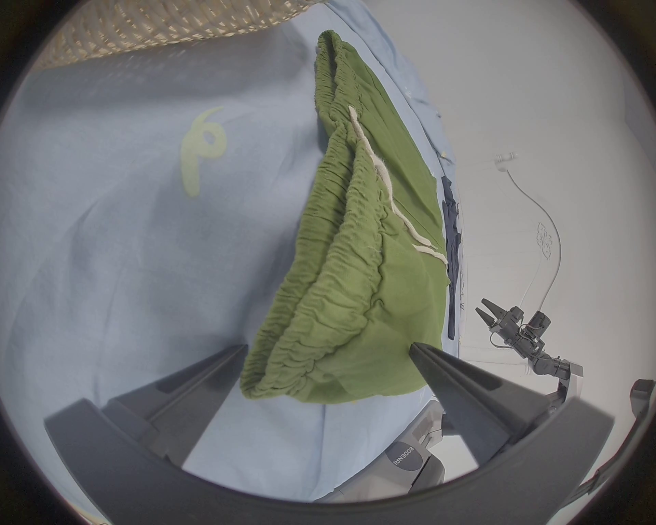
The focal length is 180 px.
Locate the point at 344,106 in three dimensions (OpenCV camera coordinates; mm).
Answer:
(15, -139, 125)

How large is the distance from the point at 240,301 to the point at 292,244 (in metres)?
0.045

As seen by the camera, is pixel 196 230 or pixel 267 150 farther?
pixel 267 150

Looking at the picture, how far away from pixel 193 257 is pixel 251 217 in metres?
0.036

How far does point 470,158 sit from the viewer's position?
1.030 meters

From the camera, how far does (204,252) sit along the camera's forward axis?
71 mm

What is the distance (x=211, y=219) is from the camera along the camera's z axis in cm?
7.4

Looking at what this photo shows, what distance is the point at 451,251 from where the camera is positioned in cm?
57.0

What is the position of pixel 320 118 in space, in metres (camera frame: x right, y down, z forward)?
(-0.006, -0.119, 0.122)

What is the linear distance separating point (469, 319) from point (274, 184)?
3.818ft

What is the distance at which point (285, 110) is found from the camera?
4.13 inches

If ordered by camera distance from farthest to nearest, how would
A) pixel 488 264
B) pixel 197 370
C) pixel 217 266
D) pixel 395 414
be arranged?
1. pixel 488 264
2. pixel 395 414
3. pixel 217 266
4. pixel 197 370

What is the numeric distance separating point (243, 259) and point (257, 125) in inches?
3.35

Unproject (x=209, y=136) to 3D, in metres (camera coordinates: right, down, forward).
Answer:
(-0.063, -0.067, 0.071)

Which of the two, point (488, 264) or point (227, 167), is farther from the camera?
point (488, 264)

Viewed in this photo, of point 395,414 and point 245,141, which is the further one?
point 395,414

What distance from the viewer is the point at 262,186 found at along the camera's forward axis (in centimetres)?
9.4

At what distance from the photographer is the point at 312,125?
12.3 cm

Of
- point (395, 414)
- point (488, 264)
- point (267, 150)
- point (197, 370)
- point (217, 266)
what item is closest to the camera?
point (197, 370)

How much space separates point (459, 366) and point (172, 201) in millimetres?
144

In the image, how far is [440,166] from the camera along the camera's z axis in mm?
711

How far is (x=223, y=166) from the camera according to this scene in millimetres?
77

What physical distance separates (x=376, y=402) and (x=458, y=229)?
3.809 feet
